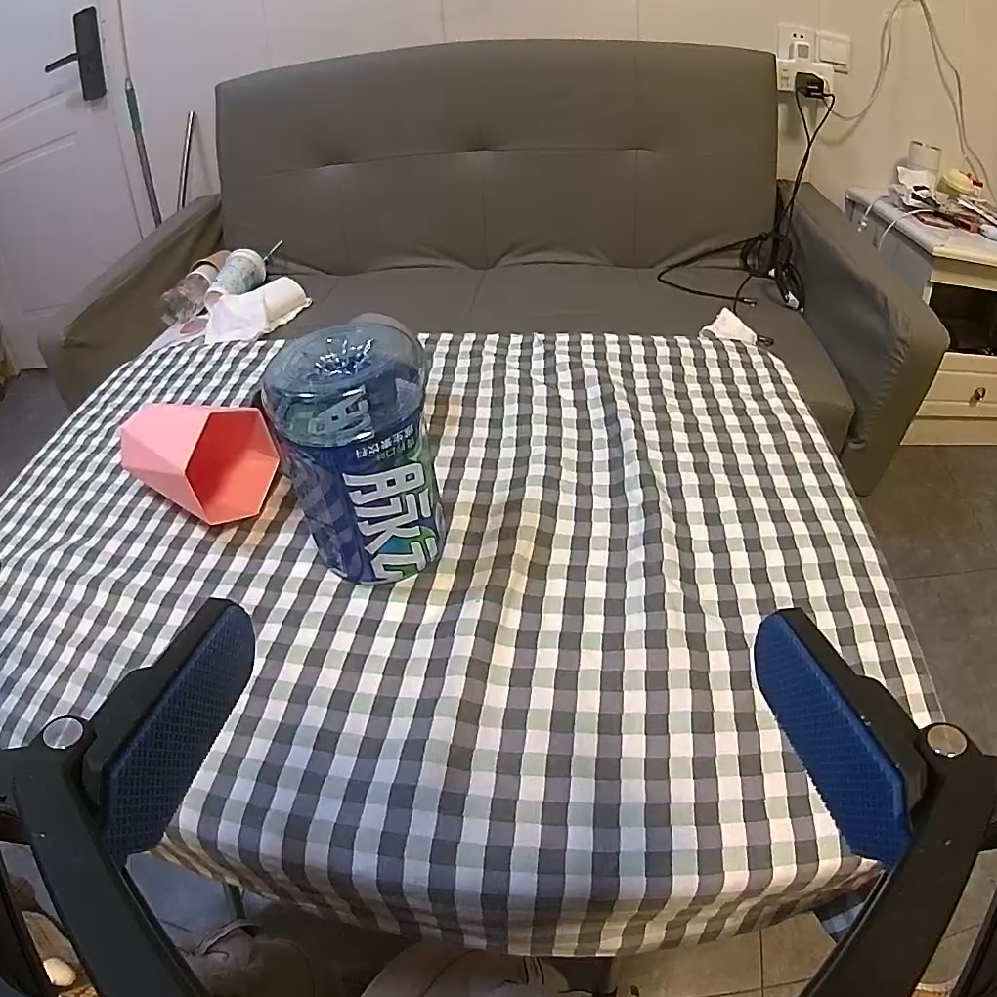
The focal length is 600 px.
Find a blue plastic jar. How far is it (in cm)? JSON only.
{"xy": [359, 452], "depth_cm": 23.2}
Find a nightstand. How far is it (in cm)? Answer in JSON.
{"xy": [987, 305], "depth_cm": 108.1}
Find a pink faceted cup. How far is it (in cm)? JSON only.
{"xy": [202, 461], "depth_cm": 28.4}
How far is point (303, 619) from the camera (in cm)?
26.2
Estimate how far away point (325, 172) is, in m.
1.088
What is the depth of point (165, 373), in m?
0.462
